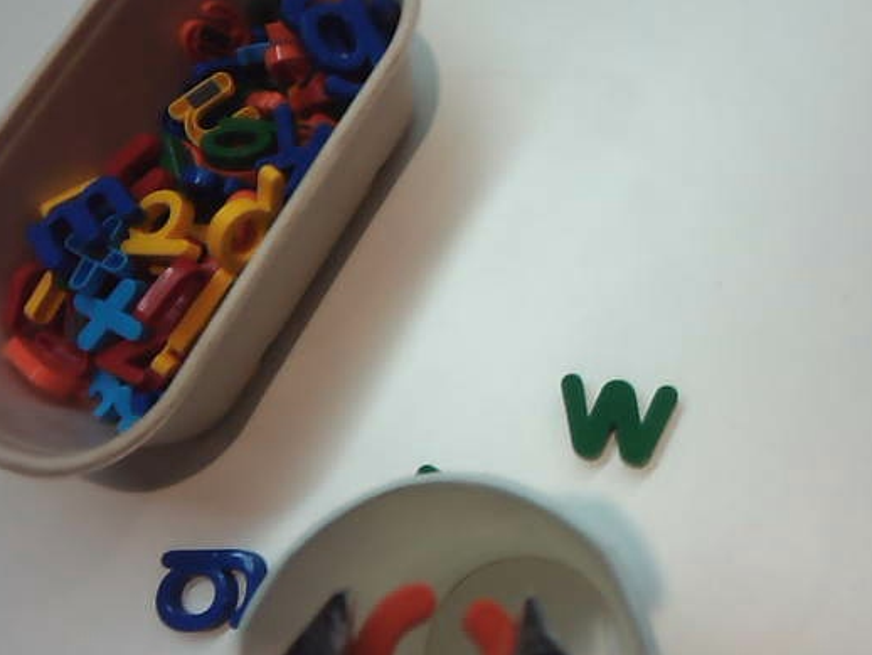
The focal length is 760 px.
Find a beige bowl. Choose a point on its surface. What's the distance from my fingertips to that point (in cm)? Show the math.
Where the fingertips would meet: at (432, 630), depth: about 9.5 cm
Beige bowl: at (283, 283), depth: about 22.1 cm
Ahead = object depth - fingertip depth = 22.1 - 9.5 = 12.6 cm
Right of the fingertips: about -5.6 cm
Down from the fingertips: about -4.9 cm
Distance = sqrt(ahead^2 + right^2 + down^2) = sqrt(12.6^2 + (-5.6)^2 + (-4.9)^2) = 14.6 cm
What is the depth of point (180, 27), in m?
0.267
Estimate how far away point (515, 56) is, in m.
0.265
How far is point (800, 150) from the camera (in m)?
0.232
